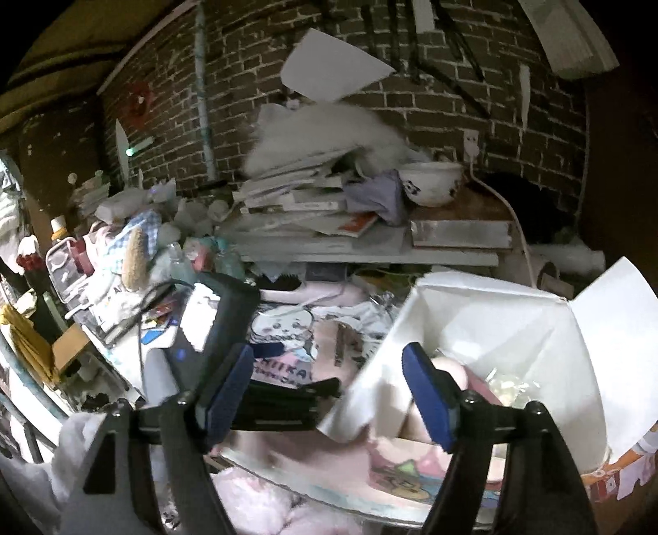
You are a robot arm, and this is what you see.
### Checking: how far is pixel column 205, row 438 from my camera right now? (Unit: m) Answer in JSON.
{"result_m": 0.060}

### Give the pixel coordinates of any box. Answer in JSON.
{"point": [514, 330]}

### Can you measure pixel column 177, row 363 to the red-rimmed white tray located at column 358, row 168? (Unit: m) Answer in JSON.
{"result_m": null}

